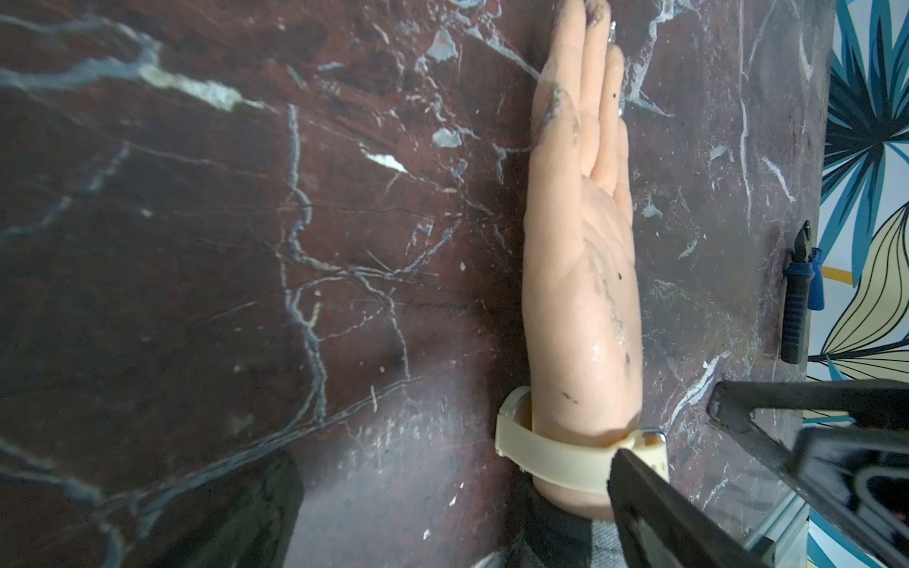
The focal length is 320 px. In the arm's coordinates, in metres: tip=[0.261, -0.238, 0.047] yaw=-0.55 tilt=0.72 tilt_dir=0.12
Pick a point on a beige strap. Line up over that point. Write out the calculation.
Beige strap: pixel (569, 466)
Spot straight below the gripper: (405, 420)
Error right in the picture ≈ 0.046 m
Error up in the picture ≈ -0.013 m
Picture right, in the arm's axes = (cos(yaw), sin(yaw)) = (cos(-0.55), sin(-0.55)) = (0.853, -0.523)
Picture up, in the arm's axes = (-sin(yaw), cos(yaw)) = (0.523, 0.853)
Move = error right · picture right + error up · picture up = 0.046 · (0.853, -0.523) + (-0.013) · (0.523, 0.853) = (0.032, -0.035) m
Goal = tip + move = (0.261, -0.238) + (0.032, -0.035) = (0.293, -0.273) m
Distance to move = √(0.032² + (-0.035)²) = 0.047 m
Already lined up (within 0.02 m)? 0.047 ≥ 0.02, so no
